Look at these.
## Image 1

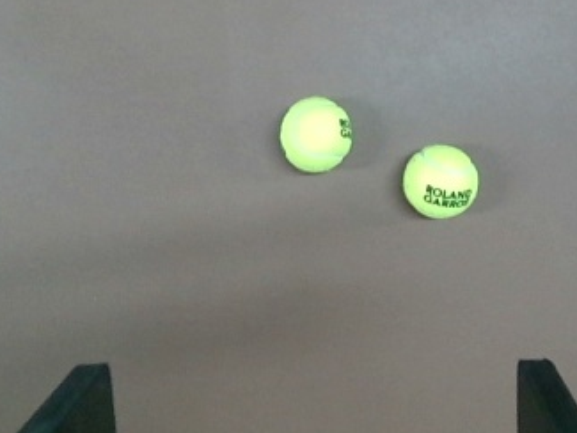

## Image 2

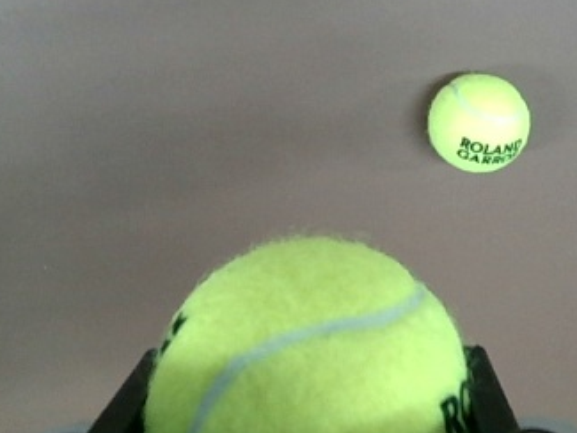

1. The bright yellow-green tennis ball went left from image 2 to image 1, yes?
yes
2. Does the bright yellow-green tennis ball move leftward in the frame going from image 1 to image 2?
no
